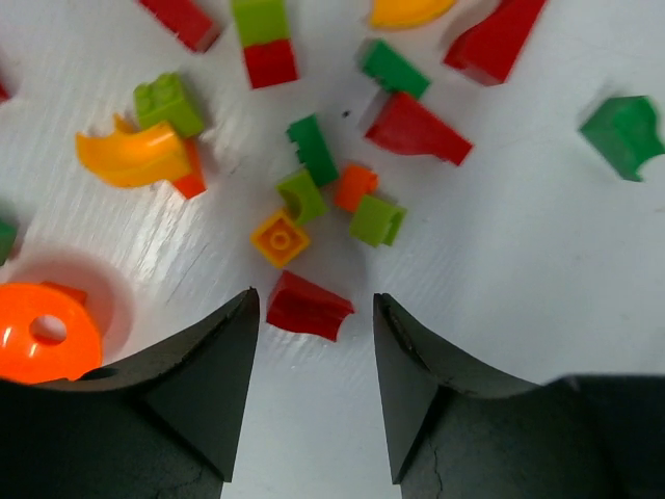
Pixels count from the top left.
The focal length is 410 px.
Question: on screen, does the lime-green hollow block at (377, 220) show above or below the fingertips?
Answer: Above.

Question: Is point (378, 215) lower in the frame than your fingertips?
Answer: No.

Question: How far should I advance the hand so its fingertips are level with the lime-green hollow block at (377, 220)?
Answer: 1.8 cm.

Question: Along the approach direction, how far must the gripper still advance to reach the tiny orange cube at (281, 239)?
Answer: 1.7 cm.

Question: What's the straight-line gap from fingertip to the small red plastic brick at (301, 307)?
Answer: 0.8 cm.

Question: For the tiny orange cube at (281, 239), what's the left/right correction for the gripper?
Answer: Left 1.3 cm.

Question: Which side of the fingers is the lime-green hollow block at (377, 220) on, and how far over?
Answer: Right 2.2 cm.

